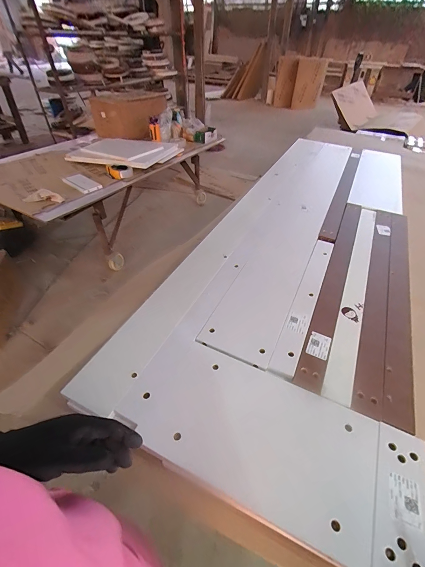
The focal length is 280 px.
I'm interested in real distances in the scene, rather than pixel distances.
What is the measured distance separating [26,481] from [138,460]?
23.5cm

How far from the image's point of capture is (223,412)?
475mm

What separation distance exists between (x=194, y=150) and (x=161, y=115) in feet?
1.09

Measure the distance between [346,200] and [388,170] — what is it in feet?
1.31

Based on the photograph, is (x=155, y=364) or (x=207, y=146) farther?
(x=207, y=146)

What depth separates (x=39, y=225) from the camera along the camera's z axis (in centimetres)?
217.0

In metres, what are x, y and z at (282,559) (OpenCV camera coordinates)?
(0.095, 0.374, 0.374)

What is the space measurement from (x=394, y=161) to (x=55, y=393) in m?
1.60

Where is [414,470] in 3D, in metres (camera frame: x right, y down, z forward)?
(0.295, 0.273, 0.401)

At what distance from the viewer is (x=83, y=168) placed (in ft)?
6.24

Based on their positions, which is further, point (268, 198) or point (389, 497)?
point (268, 198)

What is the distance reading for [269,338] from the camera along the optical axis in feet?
1.88

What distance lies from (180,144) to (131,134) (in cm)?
54.4

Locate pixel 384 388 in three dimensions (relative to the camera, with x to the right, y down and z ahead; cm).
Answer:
(30.6, 18.7, 49.1)

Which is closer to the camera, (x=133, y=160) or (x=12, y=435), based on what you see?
(x=12, y=435)

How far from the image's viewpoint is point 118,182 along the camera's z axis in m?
1.81

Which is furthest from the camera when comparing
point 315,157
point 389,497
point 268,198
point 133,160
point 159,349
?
point 133,160

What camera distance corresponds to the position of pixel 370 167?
1.24 meters

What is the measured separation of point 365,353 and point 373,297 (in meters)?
0.18

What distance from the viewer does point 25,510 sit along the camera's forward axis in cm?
22.2

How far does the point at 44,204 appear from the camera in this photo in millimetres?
1547

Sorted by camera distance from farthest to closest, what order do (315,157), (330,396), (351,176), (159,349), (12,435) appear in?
(315,157), (351,176), (159,349), (330,396), (12,435)

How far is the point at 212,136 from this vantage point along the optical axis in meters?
2.36
